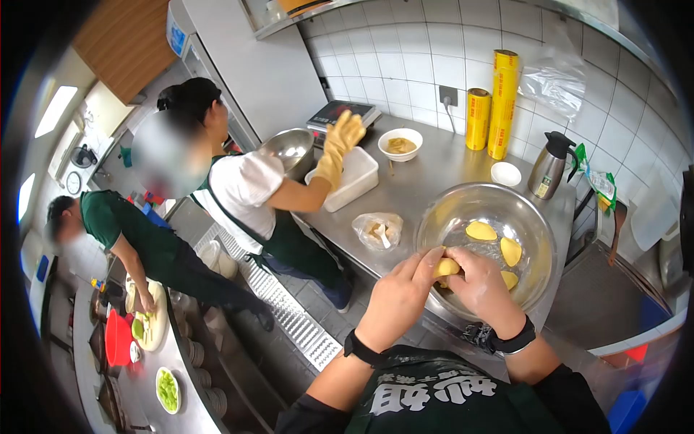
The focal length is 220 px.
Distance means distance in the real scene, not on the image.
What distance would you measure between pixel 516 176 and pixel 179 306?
2179 millimetres

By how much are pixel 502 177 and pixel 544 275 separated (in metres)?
0.387

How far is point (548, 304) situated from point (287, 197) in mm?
813

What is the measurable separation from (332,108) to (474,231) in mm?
949

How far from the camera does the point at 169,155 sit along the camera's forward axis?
1.434 feet

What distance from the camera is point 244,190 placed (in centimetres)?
49.1

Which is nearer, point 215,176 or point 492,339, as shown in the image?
point 492,339

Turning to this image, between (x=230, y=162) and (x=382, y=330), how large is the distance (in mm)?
494

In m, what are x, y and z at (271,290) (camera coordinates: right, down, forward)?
(-0.707, 0.549, 1.625)

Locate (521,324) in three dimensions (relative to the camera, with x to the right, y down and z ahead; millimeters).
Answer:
(209, 133, 210)

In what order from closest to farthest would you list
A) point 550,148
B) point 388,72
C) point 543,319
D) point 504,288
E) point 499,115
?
point 504,288
point 543,319
point 550,148
point 499,115
point 388,72

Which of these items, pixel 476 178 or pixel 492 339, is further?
pixel 476 178

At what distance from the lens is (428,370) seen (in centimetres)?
31.7

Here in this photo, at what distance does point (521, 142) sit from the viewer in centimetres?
69.4

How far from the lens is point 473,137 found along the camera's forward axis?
2.665 feet

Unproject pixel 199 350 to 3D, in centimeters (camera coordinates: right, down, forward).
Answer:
(-97.5, 78.6, 92.2)

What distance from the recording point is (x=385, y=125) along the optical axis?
1.098 meters

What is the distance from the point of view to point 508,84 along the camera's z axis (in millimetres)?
511

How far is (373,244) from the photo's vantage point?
0.675m

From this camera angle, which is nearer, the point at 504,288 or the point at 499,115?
the point at 504,288

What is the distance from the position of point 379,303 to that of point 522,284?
49.8 cm

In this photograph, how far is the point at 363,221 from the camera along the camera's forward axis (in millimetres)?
681

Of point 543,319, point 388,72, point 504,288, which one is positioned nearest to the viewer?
point 504,288
